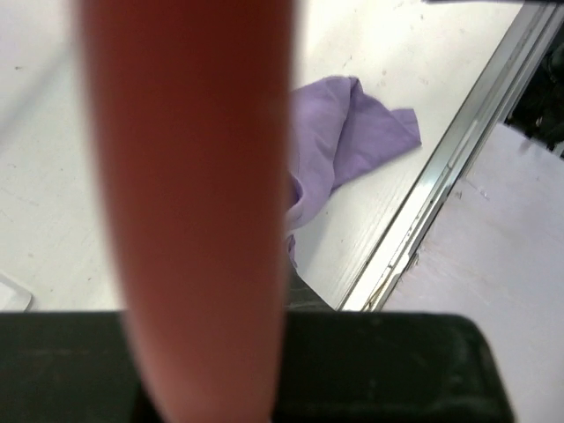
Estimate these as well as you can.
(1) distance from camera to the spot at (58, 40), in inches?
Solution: Around 18.7 inches
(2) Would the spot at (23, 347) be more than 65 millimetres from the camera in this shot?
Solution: No
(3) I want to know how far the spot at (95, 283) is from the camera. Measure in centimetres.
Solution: Around 41.4 centimetres
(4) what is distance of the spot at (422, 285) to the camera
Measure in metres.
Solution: Around 0.401 metres
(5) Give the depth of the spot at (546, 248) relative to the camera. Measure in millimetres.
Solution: Around 406 millimetres
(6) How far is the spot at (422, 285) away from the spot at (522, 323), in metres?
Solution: Around 0.119 metres
